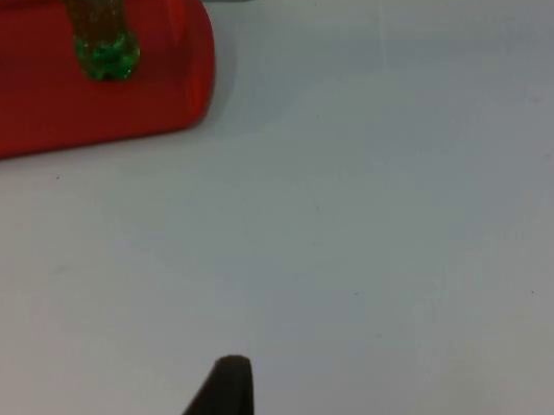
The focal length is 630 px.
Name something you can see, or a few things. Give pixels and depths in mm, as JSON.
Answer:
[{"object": "tray", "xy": [43, 97], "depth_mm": 614}]

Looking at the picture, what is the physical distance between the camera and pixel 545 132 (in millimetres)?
566

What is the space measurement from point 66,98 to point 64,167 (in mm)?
89

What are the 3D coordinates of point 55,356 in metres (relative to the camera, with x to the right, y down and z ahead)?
(-0.152, 0.102, 0.439)

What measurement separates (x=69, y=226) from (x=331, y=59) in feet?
1.01

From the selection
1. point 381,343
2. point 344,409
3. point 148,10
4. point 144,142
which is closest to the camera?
point 344,409

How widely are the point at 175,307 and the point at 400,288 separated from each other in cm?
16.4

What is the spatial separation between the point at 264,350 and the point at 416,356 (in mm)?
103

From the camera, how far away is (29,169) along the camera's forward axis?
558 mm

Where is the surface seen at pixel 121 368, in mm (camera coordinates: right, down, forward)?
(-105, 109, 430)

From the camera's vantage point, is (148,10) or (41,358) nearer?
(41,358)

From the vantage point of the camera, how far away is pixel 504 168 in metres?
0.54

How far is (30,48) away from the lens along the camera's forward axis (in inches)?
26.28

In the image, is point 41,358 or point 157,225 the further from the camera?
point 157,225

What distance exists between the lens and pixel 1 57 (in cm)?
65.8

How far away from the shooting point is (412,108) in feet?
1.95

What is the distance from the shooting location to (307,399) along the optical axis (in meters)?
0.41

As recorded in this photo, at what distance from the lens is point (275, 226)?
0.51 metres
